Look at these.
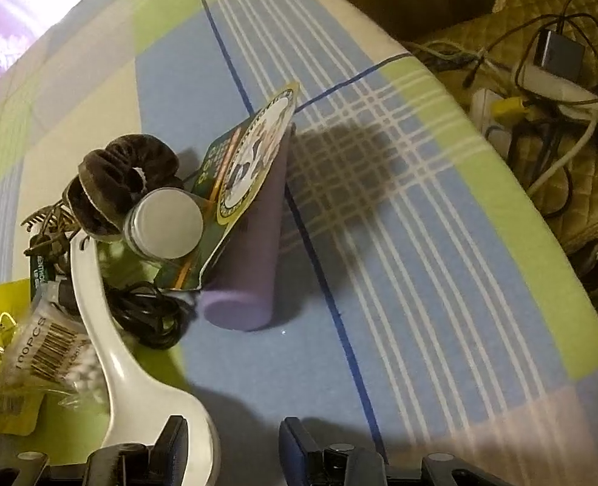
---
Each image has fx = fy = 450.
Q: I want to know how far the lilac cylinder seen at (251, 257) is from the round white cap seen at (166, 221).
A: ~0.047 m
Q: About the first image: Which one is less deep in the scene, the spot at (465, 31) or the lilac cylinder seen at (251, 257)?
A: the lilac cylinder seen at (251, 257)
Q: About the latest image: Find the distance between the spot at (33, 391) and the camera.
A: ~0.230 m
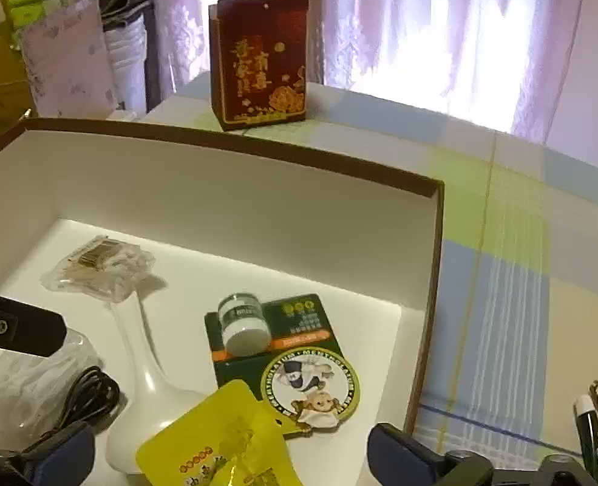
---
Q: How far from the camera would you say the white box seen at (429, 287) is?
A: ~0.216 m
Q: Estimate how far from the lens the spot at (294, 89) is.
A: ~0.531 m
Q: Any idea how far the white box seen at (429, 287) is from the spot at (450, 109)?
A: ~1.409 m
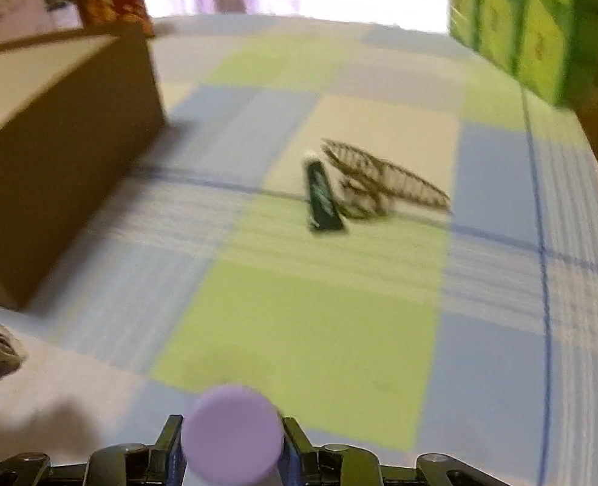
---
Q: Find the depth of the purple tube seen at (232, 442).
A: ~0.102 m
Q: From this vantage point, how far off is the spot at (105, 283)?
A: ~0.291 m
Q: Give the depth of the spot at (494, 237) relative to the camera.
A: ~0.323 m
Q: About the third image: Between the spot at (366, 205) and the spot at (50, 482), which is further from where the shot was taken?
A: the spot at (366, 205)
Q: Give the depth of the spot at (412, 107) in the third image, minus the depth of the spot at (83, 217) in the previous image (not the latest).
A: 0.062 m
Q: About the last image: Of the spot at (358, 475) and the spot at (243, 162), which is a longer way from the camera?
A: the spot at (243, 162)
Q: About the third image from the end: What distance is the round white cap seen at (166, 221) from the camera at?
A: ~0.201 m
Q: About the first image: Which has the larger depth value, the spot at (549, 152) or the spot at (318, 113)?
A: the spot at (549, 152)
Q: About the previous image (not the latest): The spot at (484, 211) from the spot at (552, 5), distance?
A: ~1.089 m
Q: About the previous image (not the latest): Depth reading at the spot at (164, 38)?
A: ~1.524 m
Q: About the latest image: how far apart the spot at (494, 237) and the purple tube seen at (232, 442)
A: ~0.281 m
